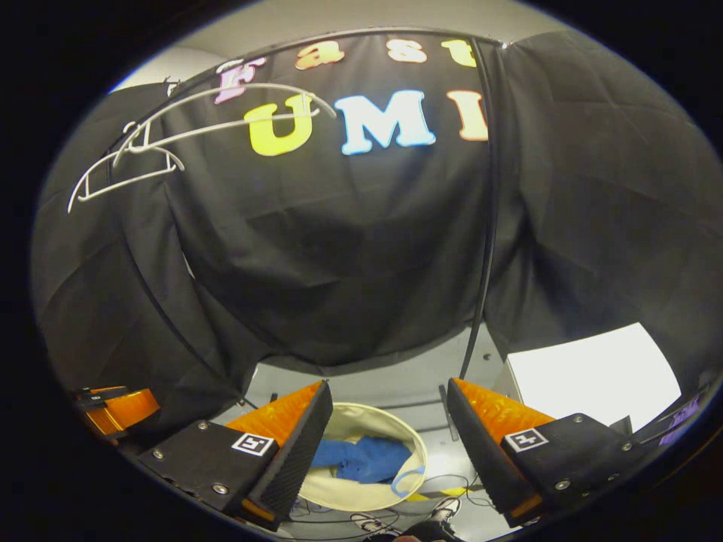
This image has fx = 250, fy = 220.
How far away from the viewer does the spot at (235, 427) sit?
Around 8.1 cm.

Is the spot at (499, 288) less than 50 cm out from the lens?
Nope.

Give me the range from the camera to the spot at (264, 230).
Around 103.2 cm.

